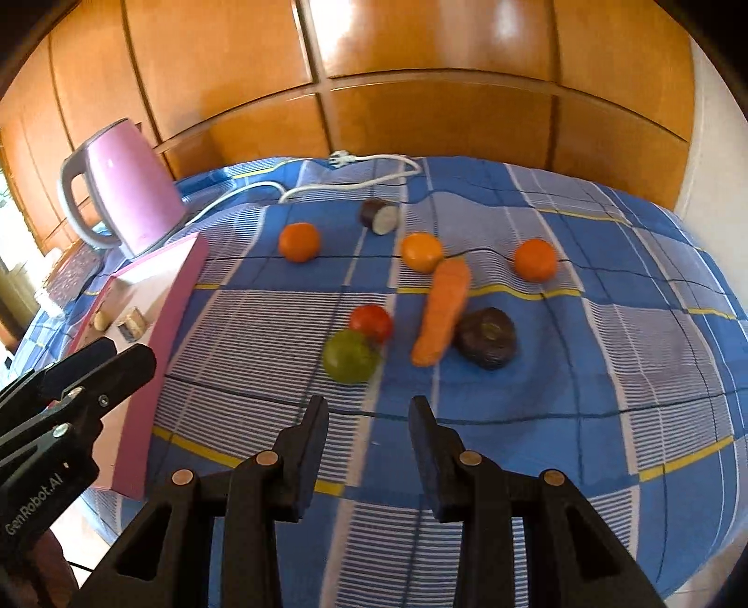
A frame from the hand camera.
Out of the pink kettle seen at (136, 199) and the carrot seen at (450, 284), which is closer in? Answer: carrot
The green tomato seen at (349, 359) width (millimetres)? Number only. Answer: 33
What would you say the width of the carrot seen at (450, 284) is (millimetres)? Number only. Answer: 24
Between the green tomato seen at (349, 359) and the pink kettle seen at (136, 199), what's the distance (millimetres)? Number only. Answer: 429
